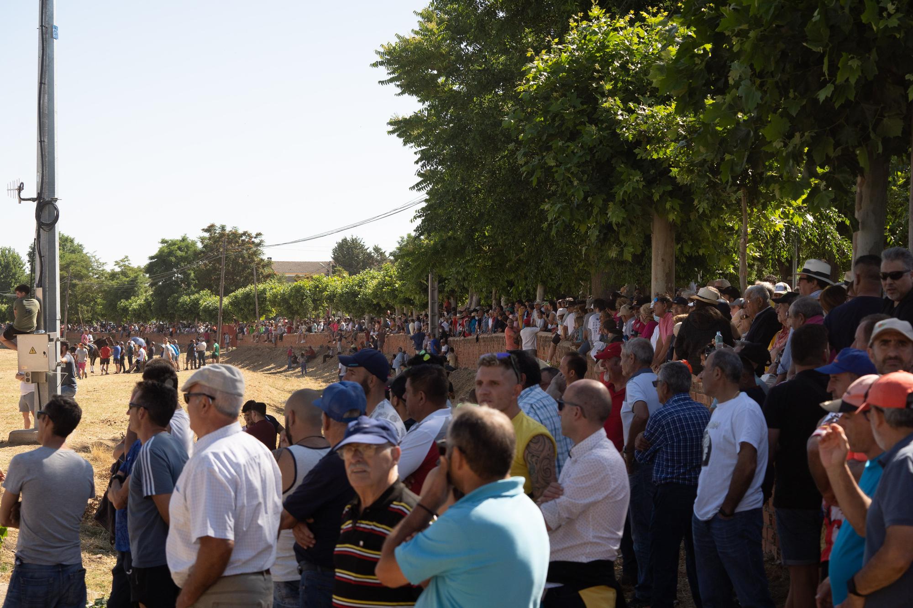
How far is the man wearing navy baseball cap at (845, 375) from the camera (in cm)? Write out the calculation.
Edges: (827, 390), (871, 361)
True span: about 27.4 cm
Span in pixels = sqrt((871 - 827)^2 + (390 - 361)^2) = 53 px
Focal length: about 850 px
Depth = focal length * true span / span in pixels = 850 * 27.4 / 53 = 439.4 cm
